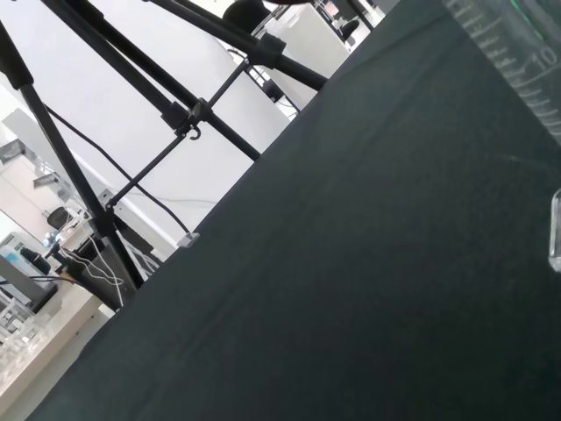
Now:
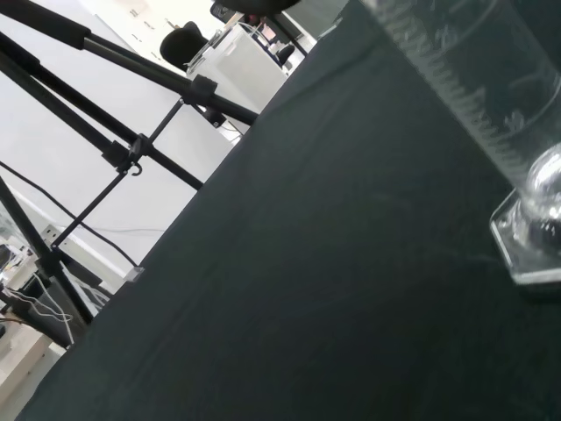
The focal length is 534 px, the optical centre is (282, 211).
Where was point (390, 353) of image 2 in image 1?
[544, 360]
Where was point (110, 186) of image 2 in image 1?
[169, 148]
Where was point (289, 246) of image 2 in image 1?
[375, 216]
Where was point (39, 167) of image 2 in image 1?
[98, 131]
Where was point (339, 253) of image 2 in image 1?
[447, 225]
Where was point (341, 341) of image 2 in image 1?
[461, 336]
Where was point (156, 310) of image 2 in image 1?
[212, 278]
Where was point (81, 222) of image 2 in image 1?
[136, 184]
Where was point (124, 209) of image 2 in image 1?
[178, 178]
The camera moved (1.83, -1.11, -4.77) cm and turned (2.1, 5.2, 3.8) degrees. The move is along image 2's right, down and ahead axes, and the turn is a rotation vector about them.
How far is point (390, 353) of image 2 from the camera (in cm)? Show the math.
Same point in image 1: (544, 360)
Lens distortion: small
With the camera's turn undone = (544, 360) rotated by (-2.1, -5.2, -3.8) degrees = (498, 359)
Parallax in x = 498 - 390 = 108 px
Pixels from centre = 498 - 282 = 216 px
Depth = (focal length * move right - pixels from centre * move ahead) / parallax = (534 * 1.83 - 216 * (-4.77)) / 108 = (977.22 - (-1030.32)) / 108 = 2007.54 / 108 = 18.6 cm
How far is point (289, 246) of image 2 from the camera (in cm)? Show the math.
Same point in image 1: (375, 216)
Lens distortion: small
With the camera's turn undone = (375, 216) rotated by (-2.1, -5.2, -3.8) degrees = (327, 231)
Parallax in x = 327 - 289 = 38 px
Pixels from centre = 327 - 282 = 45 px
Depth = (focal length * move right - pixels from centre * move ahead) / parallax = (534 * 1.83 - 45 * (-4.77)) / 38 = (977.22 - (-214.65)) / 38 = 1191.87 / 38 = 31.4 cm
